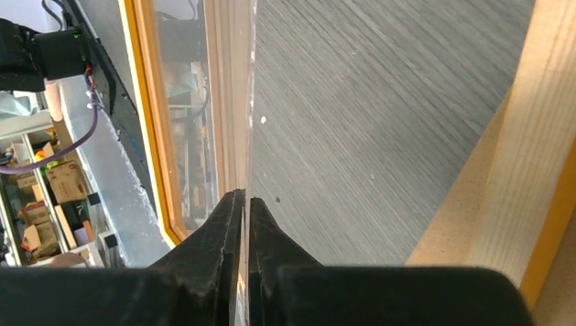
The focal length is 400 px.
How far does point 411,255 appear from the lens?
16.9cm

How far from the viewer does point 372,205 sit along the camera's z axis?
0.599 feet

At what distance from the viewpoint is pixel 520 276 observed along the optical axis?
4.56 inches

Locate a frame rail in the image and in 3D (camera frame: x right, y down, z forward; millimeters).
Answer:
[556, 92], at (60, -16, 94)

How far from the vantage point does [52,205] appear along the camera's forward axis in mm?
3298

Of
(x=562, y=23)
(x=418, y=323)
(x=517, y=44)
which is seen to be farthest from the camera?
(x=517, y=44)

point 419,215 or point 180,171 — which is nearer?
point 419,215

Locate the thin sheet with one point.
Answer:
(176,102)

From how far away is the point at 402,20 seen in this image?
0.142 metres

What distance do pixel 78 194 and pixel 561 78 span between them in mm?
3837

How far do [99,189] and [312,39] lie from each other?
0.799 meters

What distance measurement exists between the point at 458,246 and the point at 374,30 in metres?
0.085

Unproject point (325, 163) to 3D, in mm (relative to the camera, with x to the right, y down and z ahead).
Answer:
(18, 0, 200)

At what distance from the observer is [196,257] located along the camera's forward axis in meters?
0.084

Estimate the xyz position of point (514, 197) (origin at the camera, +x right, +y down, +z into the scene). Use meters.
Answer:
(0.059, 0.009, 0.109)

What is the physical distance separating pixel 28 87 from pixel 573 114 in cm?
55.9

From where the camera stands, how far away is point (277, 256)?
0.286ft

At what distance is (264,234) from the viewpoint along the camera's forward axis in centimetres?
10.2

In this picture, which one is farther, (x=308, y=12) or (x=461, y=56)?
(x=308, y=12)
